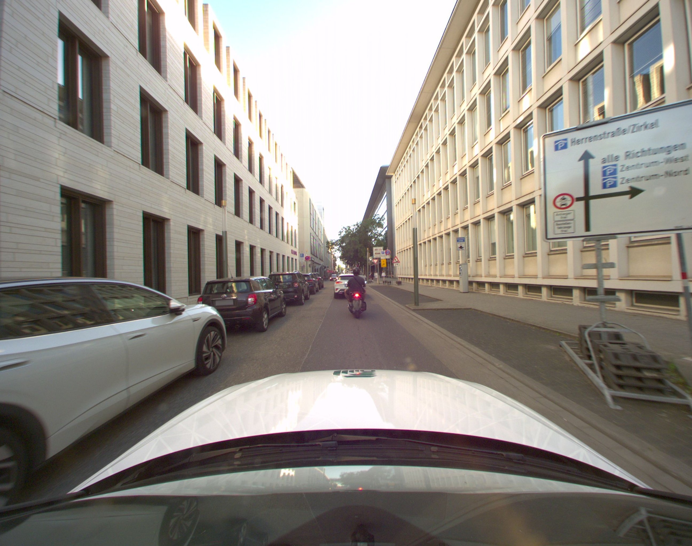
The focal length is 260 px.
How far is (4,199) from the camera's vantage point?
503 centimetres

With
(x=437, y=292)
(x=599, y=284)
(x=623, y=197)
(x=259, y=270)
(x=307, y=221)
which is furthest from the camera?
(x=307, y=221)

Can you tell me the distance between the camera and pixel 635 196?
3.49 meters

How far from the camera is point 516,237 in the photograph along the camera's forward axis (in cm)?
415

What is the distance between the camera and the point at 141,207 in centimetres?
847

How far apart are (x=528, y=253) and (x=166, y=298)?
12084 mm

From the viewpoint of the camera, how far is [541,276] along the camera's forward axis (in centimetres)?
948

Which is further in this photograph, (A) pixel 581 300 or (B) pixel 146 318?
(A) pixel 581 300

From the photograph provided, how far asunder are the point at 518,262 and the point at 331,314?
8.03 metres

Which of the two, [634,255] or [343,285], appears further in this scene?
[343,285]

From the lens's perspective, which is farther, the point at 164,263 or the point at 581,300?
the point at 164,263

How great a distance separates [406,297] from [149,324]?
13.4 meters

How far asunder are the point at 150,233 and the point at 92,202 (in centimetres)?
213

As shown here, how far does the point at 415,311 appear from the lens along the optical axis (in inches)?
384

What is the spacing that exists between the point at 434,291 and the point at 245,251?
41.6ft

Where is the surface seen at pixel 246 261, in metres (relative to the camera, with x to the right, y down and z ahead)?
(-7.01, -0.62, 17.30)

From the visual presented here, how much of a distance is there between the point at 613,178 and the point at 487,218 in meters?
10.4

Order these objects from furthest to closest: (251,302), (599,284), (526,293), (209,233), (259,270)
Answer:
(259,270)
(209,233)
(526,293)
(599,284)
(251,302)

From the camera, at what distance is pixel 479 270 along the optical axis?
565 inches

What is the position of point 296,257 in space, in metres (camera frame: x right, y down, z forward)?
(-7.47, -1.84, 35.63)

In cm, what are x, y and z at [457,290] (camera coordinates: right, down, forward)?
(671, 116, 1619)

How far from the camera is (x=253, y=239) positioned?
1879 cm

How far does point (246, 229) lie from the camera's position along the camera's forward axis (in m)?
17.5
